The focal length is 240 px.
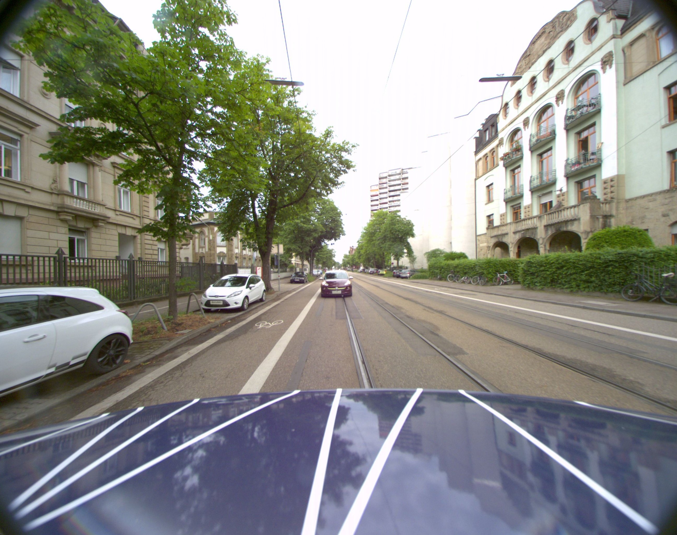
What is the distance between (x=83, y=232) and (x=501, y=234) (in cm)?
3113

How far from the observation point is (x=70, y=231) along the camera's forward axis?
13.4 m

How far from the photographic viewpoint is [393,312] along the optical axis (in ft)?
28.7

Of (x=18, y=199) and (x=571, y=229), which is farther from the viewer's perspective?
(x=571, y=229)

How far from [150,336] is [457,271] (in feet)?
74.7

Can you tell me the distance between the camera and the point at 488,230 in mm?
23964

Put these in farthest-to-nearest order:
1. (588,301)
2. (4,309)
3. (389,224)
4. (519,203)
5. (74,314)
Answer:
(389,224), (519,203), (588,301), (74,314), (4,309)

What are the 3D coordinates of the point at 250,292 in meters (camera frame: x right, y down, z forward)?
(-3.83, 0.98, 10.23)

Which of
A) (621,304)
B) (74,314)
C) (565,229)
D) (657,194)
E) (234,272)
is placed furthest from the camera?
(234,272)

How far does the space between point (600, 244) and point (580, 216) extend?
522cm

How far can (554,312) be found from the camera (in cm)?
831

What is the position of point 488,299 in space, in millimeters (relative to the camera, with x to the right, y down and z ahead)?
(7492, 1480, 11972)

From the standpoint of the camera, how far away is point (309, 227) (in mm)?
30499

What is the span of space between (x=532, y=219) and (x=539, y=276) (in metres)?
7.80

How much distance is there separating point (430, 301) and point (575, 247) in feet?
47.0

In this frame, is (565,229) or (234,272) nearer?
(565,229)

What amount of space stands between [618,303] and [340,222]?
3377cm

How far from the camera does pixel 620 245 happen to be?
10.6 metres

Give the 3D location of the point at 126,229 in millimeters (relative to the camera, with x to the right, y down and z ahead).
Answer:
(-14788, -2816, 16459)

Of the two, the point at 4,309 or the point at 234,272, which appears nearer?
the point at 4,309

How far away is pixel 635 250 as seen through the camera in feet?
33.9

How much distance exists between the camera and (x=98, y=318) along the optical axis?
152 inches

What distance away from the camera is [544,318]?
24.5ft
